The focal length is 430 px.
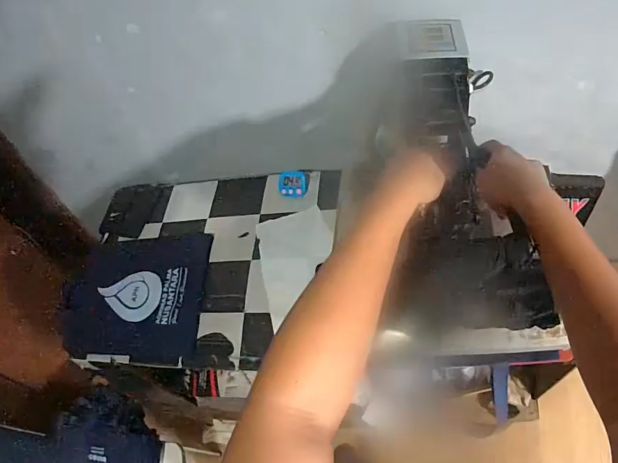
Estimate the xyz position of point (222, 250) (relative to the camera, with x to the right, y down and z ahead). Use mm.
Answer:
(-205, 42, 992)

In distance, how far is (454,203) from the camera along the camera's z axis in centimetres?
59.2

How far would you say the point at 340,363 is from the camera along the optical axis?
35.3cm

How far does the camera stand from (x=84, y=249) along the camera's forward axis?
3.701ft

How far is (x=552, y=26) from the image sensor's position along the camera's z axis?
720 mm

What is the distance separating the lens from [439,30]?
2.379ft

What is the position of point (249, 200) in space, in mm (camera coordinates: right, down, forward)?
(-148, -76, 1057)

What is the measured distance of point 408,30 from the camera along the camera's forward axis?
0.727 meters

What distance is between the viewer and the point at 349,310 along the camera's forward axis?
0.368 m

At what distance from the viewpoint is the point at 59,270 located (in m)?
1.091

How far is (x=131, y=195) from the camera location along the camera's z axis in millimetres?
1180

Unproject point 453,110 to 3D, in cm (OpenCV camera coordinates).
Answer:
(23.5, -20.9, 67.1)
